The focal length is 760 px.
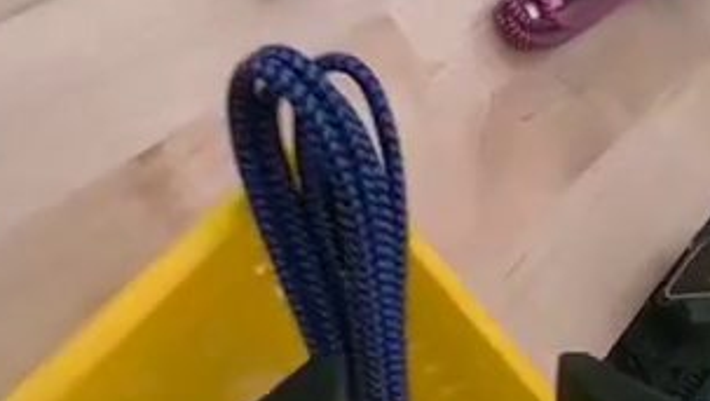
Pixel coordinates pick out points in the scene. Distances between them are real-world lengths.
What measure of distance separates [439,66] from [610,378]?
0.20m

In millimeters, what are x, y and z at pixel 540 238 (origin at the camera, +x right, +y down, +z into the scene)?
(69, 14, 279)

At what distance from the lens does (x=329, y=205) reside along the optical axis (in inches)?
4.22

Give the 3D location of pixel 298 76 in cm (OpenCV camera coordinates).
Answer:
(-0.7, -1.7, 10.5)

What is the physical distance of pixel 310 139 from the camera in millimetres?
105

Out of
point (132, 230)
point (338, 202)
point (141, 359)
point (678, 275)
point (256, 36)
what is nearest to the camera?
point (338, 202)

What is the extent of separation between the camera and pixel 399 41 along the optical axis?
27.0cm

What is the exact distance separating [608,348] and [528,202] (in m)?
0.06

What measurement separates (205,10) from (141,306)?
0.422 feet

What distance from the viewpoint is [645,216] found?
0.31 m

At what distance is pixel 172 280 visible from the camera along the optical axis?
13.4cm

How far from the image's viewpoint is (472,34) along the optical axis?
0.29 m

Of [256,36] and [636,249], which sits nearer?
[256,36]

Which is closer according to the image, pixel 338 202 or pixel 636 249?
pixel 338 202

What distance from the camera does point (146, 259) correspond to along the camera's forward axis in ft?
0.68

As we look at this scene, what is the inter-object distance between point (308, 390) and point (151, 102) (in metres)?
0.15

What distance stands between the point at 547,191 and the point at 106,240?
0.536ft

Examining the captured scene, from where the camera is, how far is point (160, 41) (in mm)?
225

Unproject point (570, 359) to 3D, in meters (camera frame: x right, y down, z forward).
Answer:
(0.029, 0.022, 0.101)

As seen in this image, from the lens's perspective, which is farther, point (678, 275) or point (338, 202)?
point (678, 275)

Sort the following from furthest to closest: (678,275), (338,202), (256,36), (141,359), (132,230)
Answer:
(678,275)
(256,36)
(132,230)
(141,359)
(338,202)

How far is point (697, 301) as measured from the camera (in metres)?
0.27

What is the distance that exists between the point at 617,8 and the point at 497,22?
7.6 cm
